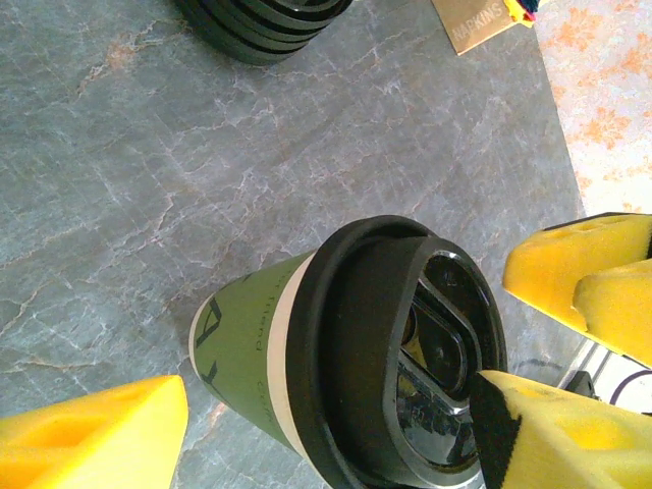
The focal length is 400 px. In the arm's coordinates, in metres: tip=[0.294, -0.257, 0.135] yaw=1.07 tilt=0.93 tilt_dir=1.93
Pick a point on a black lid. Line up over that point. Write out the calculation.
Black lid: at (392, 346)
Where the gripper would land: (303, 389)
Error right in the picture ≈ 0.010 m
Error up in the picture ≈ 0.010 m
Picture right, in the arm's axes = (cos(yaw), sin(yaw)) = (cos(1.07), sin(1.07)) = (0.480, 0.877)
Picture up, in the arm's axes = (-sin(yaw), cos(yaw)) = (-0.877, 0.480)
Move = error right × picture right + error up × picture up = 0.010 × (0.480, 0.877) + 0.010 × (-0.877, 0.480) = (-0.004, 0.014) m
Target = tip + move = (0.294, -0.257) + (-0.004, 0.014) = (0.290, -0.243) m
Length of the move = √((-0.004)² + 0.014²) = 0.015 m
Already lined up (within 0.02 m)? 0.015 < 0.02, so yes
